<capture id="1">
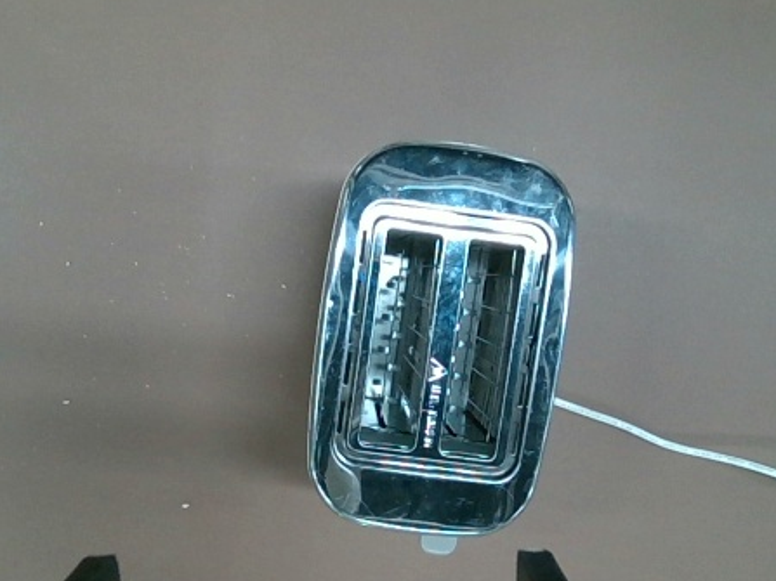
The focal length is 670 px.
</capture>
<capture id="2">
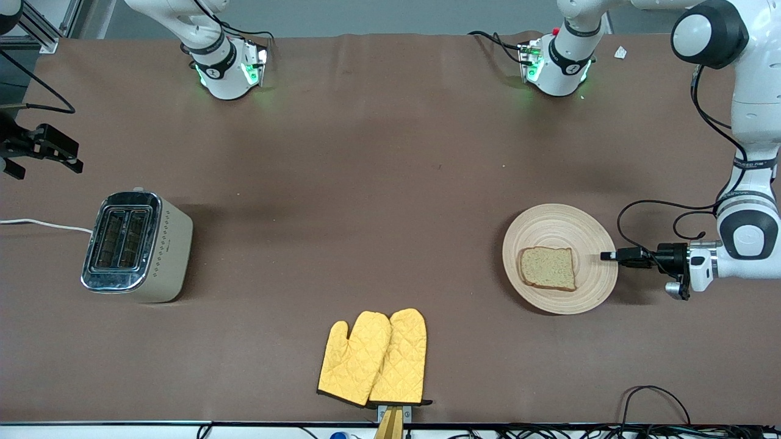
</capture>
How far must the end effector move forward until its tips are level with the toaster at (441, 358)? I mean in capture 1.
approx. 0.258 m

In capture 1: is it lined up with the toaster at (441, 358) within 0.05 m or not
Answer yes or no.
no

